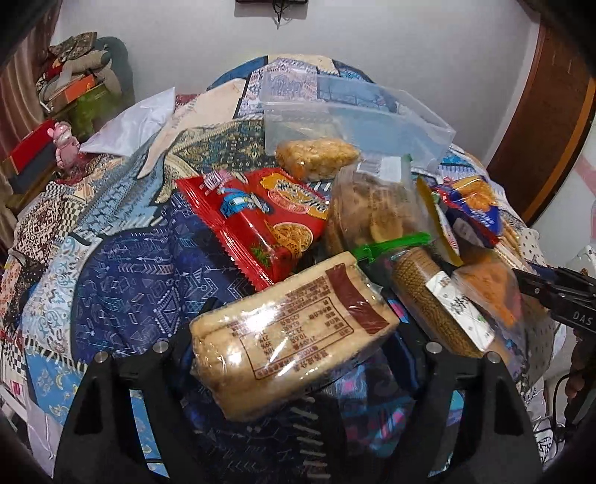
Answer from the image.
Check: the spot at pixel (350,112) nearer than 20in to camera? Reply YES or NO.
YES

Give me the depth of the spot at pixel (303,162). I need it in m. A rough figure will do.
Somewhere near 0.20m.

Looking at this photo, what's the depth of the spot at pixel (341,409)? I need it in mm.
About 95mm.

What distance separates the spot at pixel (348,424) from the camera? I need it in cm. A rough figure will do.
About 9cm.

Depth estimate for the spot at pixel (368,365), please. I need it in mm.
The depth is 112mm.

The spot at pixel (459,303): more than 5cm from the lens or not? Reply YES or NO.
YES

